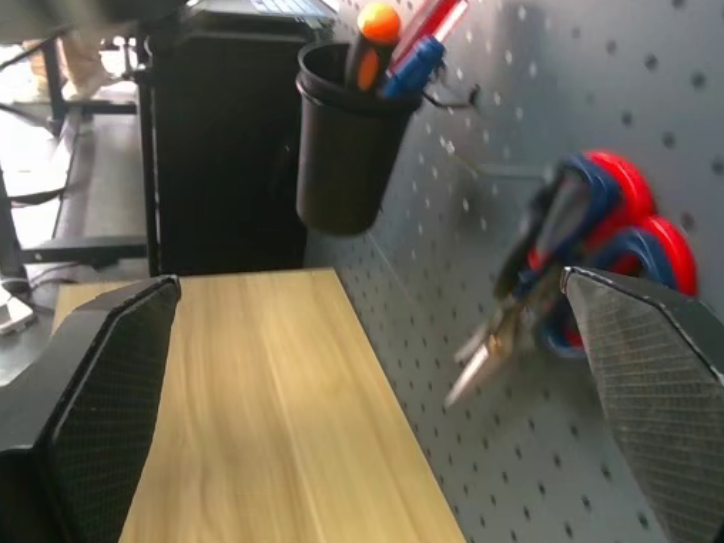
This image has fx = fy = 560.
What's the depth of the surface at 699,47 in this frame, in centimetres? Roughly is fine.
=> 21
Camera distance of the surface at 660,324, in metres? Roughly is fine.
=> 0.08
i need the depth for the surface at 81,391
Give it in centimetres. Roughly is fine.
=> 7
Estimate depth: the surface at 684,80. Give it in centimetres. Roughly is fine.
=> 22
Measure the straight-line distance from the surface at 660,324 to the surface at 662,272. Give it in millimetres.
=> 156
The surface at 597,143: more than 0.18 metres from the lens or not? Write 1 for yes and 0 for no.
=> 1
